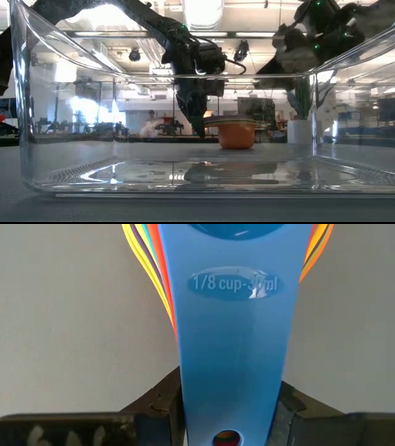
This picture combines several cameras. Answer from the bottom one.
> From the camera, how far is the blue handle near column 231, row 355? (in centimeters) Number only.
6.6
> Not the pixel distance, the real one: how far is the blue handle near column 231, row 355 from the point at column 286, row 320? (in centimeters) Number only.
2.0
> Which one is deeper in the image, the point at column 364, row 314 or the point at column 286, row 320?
point at column 364, row 314
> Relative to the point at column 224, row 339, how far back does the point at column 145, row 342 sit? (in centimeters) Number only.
6.2
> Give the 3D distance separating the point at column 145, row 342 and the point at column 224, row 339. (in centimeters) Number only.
7.5
